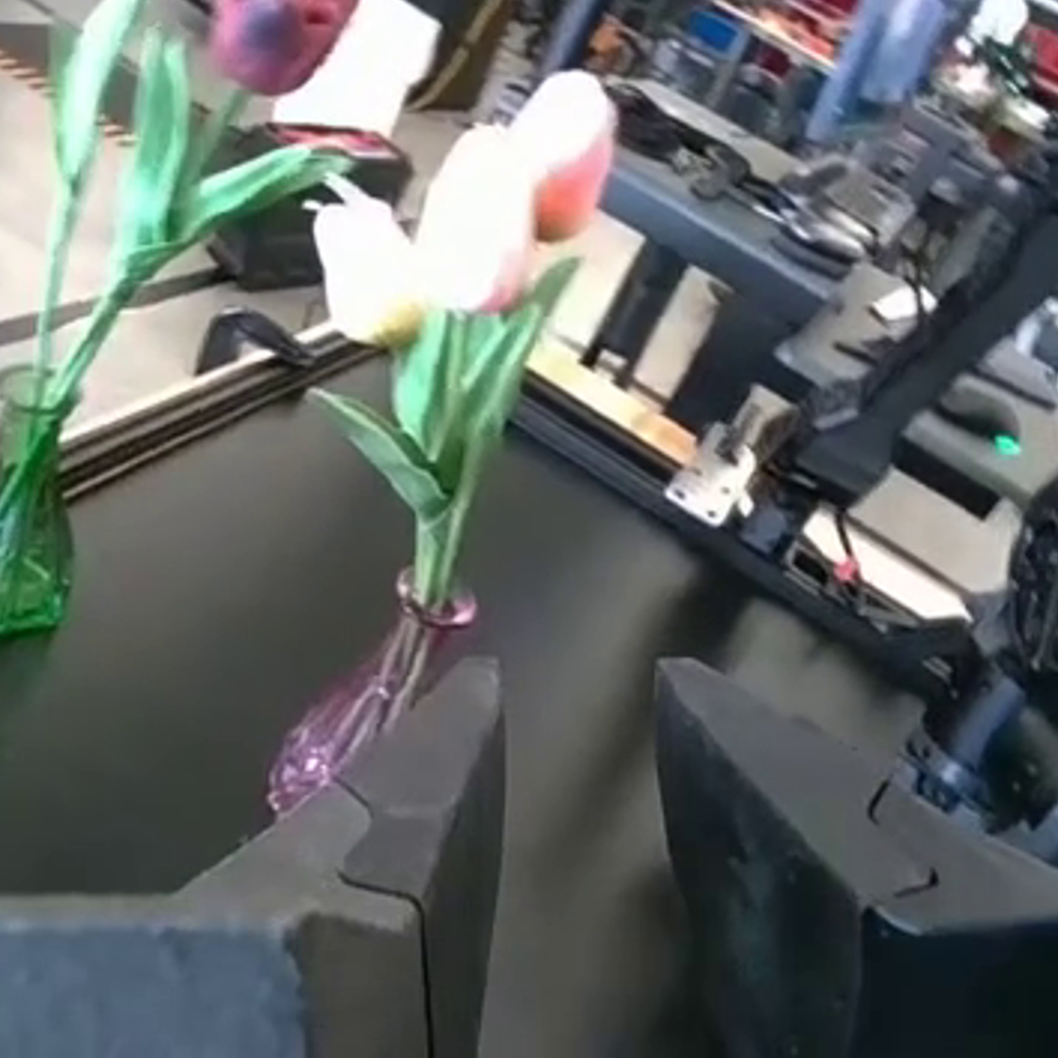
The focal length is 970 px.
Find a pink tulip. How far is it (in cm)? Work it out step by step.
Position in the image: (563, 121)
Opposite edges: (552, 75), (588, 226)
Span in the image = √((588 - 552)² + (226 - 75)²) = 155 px
Real span ≈ 4.3 cm
Distance from the camera = focal length × real span / span in the image = 970 × 4.3 / 155 = 26.9 cm
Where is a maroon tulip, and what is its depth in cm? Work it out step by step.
Position in the image: (291, 52)
Opposite edges: (210, 38), (339, 38)
Span in the image = 339 - 210 = 129 px
Real span ≈ 4.2 cm
Distance from the camera = focal length × real span / span in the image = 970 × 4.2 / 129 = 31.6 cm
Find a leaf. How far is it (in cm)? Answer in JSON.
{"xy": [378, 440], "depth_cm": 28.5}
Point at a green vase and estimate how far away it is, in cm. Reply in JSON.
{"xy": [4, 581], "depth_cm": 45.8}
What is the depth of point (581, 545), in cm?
73.1
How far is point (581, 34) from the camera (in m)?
1.10
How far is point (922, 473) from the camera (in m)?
1.06
